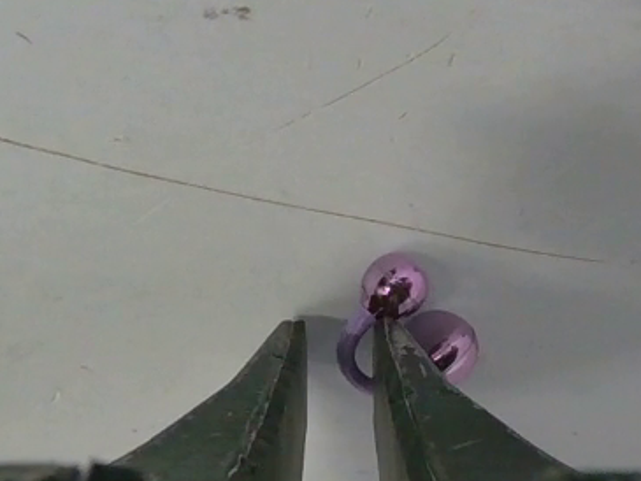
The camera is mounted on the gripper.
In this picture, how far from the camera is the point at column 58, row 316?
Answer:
Approximately 134 millimeters.
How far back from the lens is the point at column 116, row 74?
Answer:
Approximately 120 millimeters.
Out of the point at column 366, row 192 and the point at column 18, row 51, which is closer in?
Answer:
The point at column 18, row 51.
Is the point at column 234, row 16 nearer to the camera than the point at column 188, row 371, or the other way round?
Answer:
The point at column 234, row 16.
